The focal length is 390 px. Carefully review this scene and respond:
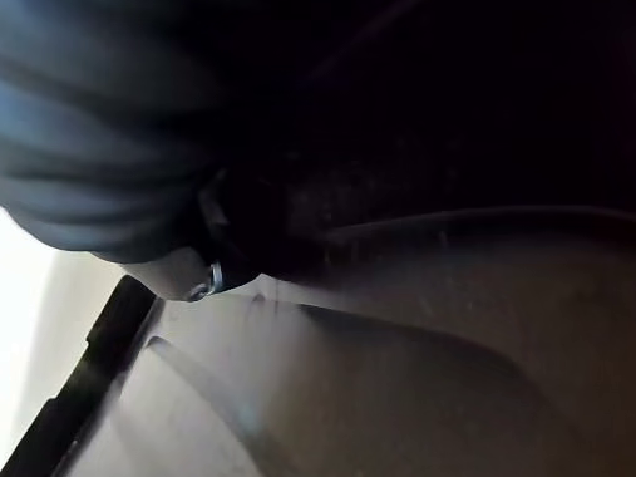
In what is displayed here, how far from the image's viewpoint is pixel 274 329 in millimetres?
115

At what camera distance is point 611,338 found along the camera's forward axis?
0.067 m

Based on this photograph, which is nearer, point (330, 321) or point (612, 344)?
point (612, 344)

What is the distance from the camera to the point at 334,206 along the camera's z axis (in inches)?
4.13

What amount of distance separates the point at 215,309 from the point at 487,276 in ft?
0.298

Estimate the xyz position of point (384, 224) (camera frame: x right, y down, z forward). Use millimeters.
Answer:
(17, -4, 101)

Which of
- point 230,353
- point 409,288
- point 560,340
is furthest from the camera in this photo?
point 230,353

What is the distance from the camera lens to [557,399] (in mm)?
68

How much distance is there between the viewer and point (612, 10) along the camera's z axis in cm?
7.8

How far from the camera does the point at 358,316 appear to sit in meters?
0.099

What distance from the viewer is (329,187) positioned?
0.338 feet

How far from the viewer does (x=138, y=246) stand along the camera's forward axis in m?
0.085

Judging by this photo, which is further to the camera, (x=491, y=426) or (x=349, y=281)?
(x=349, y=281)

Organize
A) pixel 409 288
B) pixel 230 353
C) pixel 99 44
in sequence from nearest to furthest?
pixel 99 44 < pixel 409 288 < pixel 230 353

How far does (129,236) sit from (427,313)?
2.60 inches

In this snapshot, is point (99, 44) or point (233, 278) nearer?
point (99, 44)

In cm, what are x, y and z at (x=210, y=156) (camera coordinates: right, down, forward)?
(-1.9, -1.4, 7.2)

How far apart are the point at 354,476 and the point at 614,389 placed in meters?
0.055

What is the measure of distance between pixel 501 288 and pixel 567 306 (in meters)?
0.013

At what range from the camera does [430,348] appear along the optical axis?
86 millimetres

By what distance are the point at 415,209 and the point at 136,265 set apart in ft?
0.219

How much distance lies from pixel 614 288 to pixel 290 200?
0.242 ft

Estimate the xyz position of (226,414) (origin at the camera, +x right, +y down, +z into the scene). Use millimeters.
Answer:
(-28, 54, 118)
